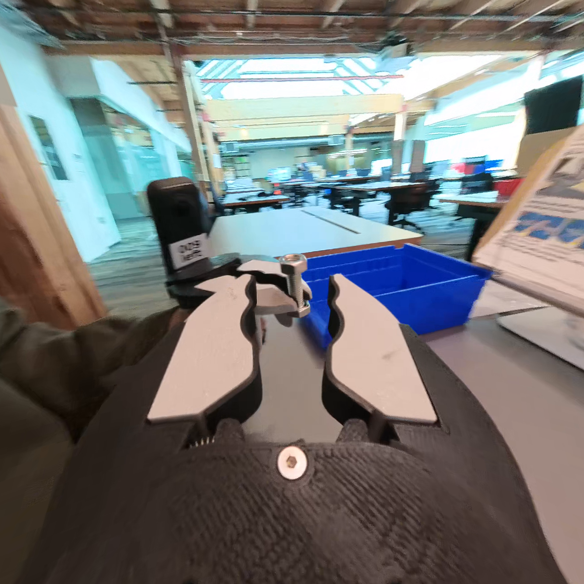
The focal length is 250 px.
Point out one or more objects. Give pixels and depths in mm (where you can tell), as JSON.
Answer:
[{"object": "olive sleeve", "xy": [63, 347], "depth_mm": 284}, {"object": "bolt", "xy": [294, 281], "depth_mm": 159}, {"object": "table", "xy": [505, 395], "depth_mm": 304}, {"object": "blue bin", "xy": [411, 284]}]

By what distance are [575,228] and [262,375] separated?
0.467 m

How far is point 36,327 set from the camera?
300 millimetres

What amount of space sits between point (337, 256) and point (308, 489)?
51.5 centimetres

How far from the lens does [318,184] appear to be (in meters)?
4.815

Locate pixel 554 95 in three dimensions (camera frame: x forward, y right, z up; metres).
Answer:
(1.264, 1.353, 1.011)

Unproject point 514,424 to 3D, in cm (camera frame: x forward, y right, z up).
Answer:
(27.1, 24.6, -14.6)

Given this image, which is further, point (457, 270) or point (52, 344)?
point (457, 270)

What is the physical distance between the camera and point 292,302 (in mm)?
161

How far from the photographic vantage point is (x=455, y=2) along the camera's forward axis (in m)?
3.938

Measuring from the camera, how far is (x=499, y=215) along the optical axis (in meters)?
0.417

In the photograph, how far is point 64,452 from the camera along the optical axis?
0.215 meters

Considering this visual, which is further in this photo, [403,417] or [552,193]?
[552,193]

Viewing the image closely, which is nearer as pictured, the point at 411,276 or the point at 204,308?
the point at 204,308

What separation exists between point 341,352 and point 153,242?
5515 millimetres

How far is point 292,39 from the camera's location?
4.034 meters

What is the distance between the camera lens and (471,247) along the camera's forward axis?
87.52 inches

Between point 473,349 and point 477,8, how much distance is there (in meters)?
6.231
